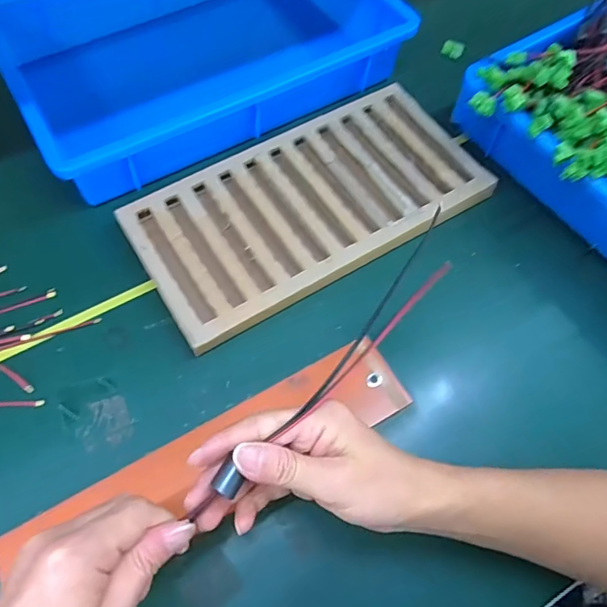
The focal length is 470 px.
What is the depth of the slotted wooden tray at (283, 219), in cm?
49.6
